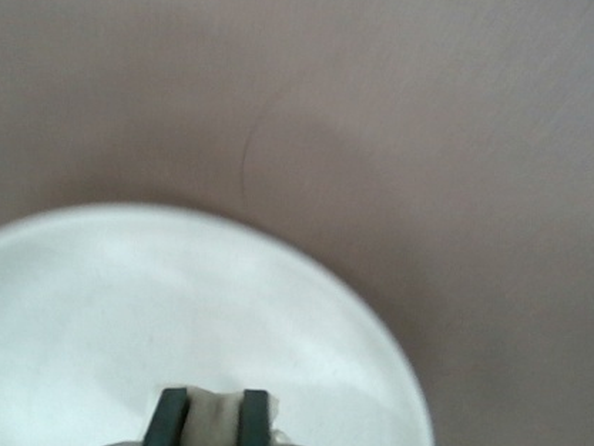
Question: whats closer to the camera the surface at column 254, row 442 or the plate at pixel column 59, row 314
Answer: surface at column 254, row 442

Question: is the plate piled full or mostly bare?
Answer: the part of the plate in view is mostly bare.

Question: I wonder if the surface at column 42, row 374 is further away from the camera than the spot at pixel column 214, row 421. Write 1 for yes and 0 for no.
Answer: 1

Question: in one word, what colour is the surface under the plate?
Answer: brown

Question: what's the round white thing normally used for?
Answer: serving food

